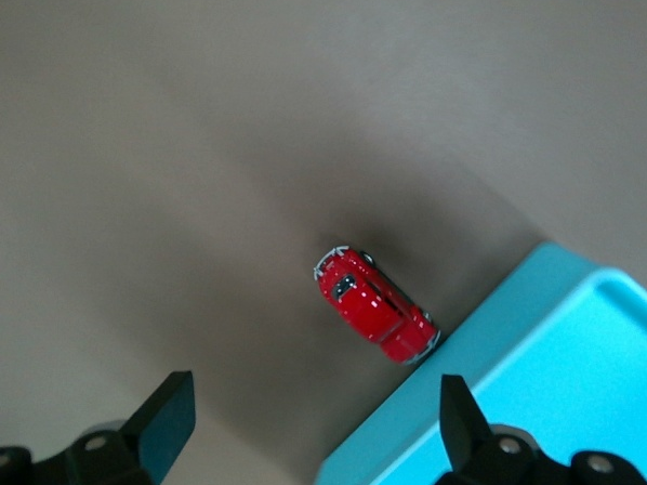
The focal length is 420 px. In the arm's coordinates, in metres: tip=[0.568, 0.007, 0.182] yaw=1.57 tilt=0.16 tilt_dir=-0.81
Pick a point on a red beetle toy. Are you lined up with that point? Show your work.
Red beetle toy: pixel (366, 298)
Going straight down, the gripper lands at: (357, 262)
Offset right in the picture ≈ 0.007 m
Offset up in the picture ≈ -0.023 m
Picture right, in the arm's axes = (cos(yaw), sin(yaw)) = (cos(1.57), sin(1.57)) = (0.001, 1.000)
Picture up, in the arm's axes = (-sin(yaw), cos(yaw)) = (-1.000, 0.001)
Move = offset right × picture right + offset up × picture up = 0.007 × (0.001, 1.000) + (-0.023) × (-1.000, 0.001) = (0.023, 0.007) m
Target = tip + move = (0.568, 0.007) + (0.023, 0.007) = (0.591, 0.014) m
Distance to move = √(0.023² + 0.007²) = 0.024 m
Lined up (within 0.02 m)? 0.024 ≥ 0.02, so no
